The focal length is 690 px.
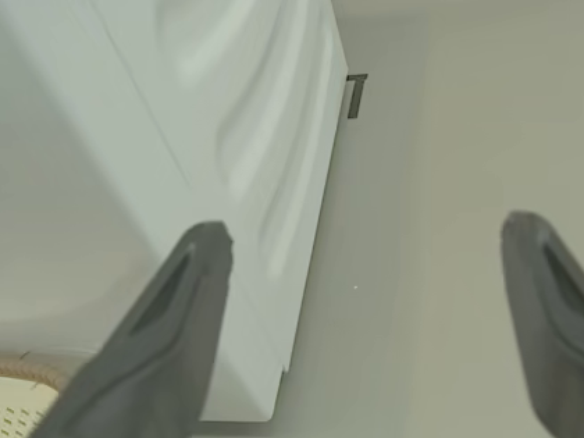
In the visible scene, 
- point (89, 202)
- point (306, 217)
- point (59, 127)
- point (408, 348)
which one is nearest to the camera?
point (59, 127)

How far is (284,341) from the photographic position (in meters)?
0.538

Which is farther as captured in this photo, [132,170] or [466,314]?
[466,314]

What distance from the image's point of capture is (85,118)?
31.0 centimetres

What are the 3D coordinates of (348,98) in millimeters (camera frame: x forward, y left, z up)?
(785, -67, 140)

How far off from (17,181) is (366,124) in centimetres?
46.8

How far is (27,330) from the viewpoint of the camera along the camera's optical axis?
45.2 cm

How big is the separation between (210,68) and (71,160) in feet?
0.455

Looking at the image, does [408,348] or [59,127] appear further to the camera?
[408,348]

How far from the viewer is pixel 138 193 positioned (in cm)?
35.1

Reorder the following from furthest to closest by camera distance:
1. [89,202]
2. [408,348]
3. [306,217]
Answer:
[306,217], [408,348], [89,202]

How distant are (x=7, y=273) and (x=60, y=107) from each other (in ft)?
0.468

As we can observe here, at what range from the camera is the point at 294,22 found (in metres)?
0.596

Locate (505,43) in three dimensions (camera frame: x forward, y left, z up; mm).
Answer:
(783, -256, 209)

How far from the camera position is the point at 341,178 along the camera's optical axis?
0.699 meters

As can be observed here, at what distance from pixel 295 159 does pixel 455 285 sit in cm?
17.4

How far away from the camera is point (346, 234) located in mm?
647

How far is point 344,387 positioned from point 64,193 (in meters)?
0.289

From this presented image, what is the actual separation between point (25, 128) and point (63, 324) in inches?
6.56

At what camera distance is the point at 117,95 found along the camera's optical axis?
13.19 inches

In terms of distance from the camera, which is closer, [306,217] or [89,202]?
[89,202]

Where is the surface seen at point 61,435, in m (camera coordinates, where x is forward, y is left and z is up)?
(0.074, 0.023, -0.022)

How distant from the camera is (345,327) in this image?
57.9 centimetres
